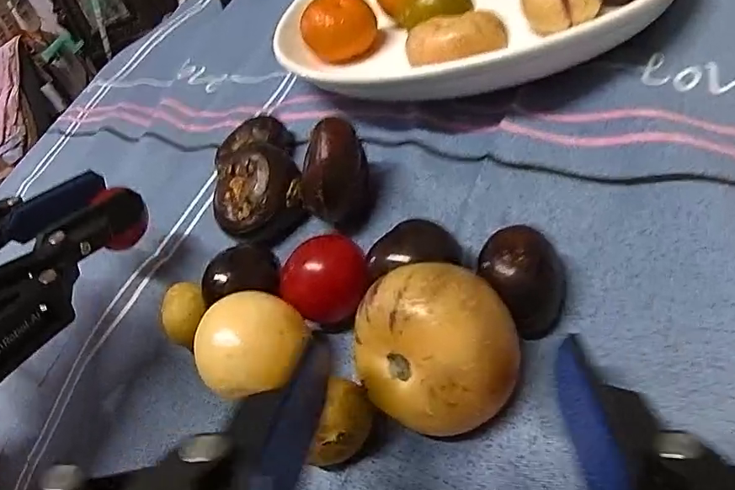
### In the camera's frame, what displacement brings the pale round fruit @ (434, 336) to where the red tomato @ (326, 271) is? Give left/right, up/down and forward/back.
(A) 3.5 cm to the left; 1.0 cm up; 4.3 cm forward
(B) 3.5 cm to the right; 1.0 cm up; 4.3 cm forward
(A)

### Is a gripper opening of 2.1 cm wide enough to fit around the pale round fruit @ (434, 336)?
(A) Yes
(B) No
(B)

